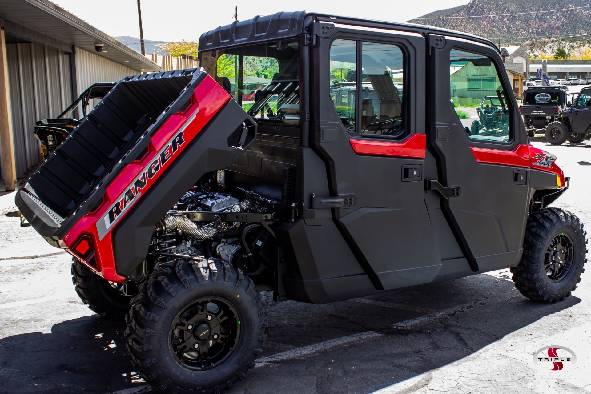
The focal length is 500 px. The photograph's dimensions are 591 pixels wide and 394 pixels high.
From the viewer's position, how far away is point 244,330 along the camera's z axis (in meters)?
3.40

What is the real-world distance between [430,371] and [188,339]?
179 centimetres

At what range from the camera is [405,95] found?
12.6 ft

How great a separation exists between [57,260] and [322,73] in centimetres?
470

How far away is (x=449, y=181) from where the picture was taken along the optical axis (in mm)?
4098

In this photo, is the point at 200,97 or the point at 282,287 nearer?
the point at 200,97

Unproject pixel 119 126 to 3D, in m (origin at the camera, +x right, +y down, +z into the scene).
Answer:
(-1.46, -0.58, 4.17)

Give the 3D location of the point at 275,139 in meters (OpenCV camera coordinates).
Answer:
(-0.16, -0.45, 3.94)

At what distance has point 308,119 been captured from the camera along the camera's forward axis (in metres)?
3.46

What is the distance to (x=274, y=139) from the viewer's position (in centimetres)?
396

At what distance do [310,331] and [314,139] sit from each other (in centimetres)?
185

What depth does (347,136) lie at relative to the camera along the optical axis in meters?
3.60

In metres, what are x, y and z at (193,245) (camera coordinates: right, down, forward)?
(-0.78, 0.37, 3.85)

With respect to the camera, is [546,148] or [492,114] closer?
[492,114]

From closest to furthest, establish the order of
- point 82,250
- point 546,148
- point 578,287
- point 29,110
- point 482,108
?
point 82,250
point 482,108
point 578,287
point 29,110
point 546,148

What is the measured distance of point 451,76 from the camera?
405 cm

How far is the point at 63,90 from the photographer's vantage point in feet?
47.8

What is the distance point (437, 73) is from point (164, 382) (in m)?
2.99

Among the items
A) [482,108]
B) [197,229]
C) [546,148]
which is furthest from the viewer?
[546,148]

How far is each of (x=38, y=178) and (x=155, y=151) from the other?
1.43 meters

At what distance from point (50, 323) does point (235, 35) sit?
3.02 meters

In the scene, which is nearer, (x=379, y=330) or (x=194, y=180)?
(x=194, y=180)

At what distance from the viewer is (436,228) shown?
4148mm
